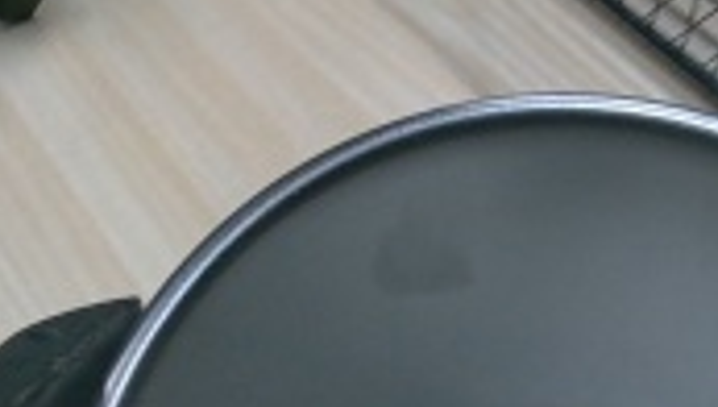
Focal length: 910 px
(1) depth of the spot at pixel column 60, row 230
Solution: The spot at pixel column 60, row 230 sits about 10.3 in away.
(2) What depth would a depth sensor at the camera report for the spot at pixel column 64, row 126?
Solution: 11.3 in from the camera.
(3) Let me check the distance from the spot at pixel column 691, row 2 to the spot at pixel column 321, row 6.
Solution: About 4.7 in, straight-line.
